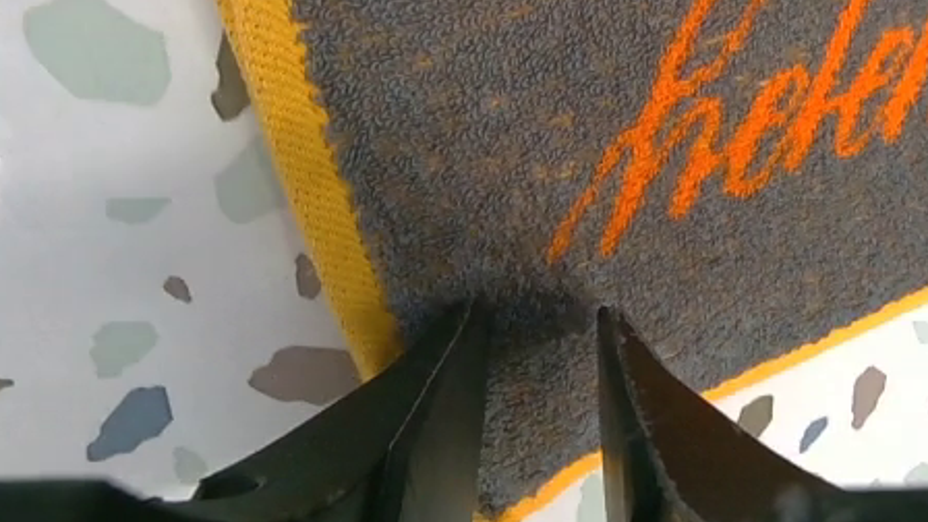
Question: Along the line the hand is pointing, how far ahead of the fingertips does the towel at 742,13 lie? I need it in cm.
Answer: 4.4

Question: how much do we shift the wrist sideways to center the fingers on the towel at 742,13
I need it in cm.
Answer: right by 3.8

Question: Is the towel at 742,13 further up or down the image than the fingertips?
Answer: up

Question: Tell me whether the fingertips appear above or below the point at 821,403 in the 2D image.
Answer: above

